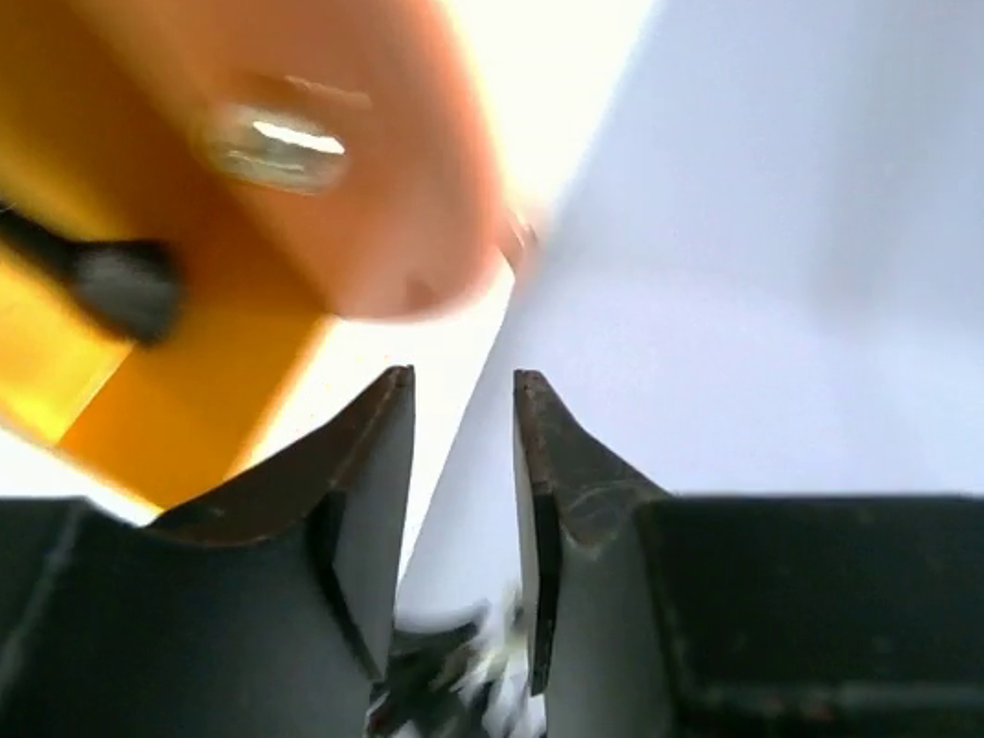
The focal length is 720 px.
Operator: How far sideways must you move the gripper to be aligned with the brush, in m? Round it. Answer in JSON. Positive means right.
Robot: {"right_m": -0.11}
